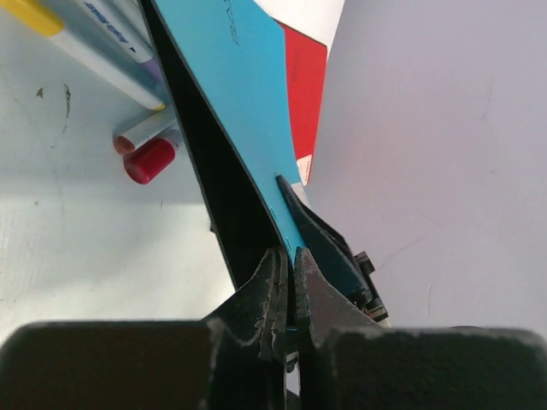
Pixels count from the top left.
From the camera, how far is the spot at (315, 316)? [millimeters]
78

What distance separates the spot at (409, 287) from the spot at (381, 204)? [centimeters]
17.1

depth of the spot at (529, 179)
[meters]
0.630

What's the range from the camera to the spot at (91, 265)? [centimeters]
26.3

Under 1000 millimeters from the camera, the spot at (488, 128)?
Yes

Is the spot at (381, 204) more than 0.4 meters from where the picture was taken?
Yes

